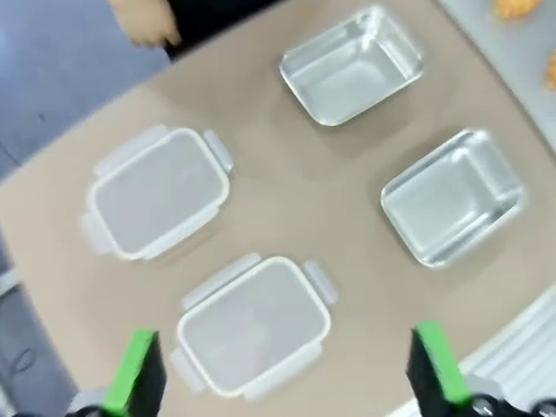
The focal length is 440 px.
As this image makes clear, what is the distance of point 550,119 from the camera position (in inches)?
24.33

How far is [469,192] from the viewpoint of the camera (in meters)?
0.600

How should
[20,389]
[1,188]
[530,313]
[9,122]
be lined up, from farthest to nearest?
[9,122], [20,389], [530,313], [1,188]

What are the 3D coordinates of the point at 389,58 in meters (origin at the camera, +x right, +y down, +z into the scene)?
(0.168, -0.229, 0.633)

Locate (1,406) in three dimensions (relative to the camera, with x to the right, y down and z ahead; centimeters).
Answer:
(-107.4, 76.0, 135.9)

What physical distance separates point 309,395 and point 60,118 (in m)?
1.491

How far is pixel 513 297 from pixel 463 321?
0.088m

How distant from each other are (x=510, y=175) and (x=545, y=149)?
13.5 centimetres

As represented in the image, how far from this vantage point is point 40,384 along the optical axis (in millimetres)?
1436

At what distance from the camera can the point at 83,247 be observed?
595 millimetres

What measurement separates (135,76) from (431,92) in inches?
51.10

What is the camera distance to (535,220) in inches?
23.30

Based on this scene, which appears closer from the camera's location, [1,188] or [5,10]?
[1,188]

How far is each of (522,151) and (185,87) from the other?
52.4cm

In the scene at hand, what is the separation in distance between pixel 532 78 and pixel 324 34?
361 millimetres

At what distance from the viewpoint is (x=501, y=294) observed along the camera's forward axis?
0.575m

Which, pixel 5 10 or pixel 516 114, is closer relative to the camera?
pixel 516 114

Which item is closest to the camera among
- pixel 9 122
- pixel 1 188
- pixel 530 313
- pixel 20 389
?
pixel 1 188

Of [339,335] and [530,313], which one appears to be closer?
[339,335]

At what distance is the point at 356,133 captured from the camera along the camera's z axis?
61.7 centimetres

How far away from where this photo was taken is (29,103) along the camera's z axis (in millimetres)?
1596

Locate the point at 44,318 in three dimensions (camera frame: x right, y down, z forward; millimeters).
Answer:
(-344, 161, 577)

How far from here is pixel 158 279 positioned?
58.7 cm
